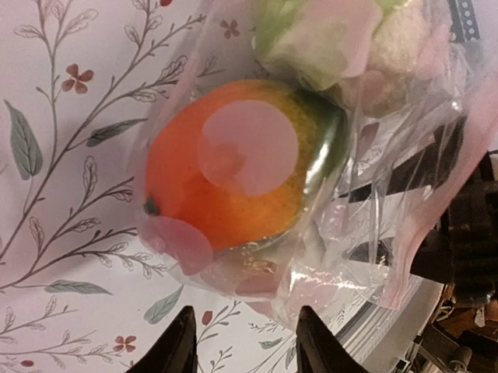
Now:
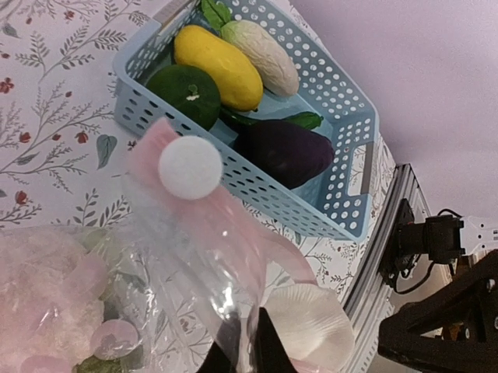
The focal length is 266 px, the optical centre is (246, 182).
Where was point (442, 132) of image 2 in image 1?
out of view
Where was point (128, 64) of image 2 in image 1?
out of view
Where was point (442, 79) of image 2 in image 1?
out of view
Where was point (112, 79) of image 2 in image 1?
out of view
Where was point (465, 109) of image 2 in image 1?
out of view
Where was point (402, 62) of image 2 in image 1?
out of view
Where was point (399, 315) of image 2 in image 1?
on the gripper
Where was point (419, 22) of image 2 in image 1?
out of view
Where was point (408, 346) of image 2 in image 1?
on the gripper
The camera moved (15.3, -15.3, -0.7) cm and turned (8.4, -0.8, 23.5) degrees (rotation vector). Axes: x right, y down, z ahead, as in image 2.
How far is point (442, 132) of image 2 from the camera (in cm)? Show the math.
In image 1: out of view, so can't triangulate
Depth by eye: about 48.4 cm
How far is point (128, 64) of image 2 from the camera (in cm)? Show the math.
In image 1: out of view, so can't triangulate
Depth by eye: about 16.3 cm
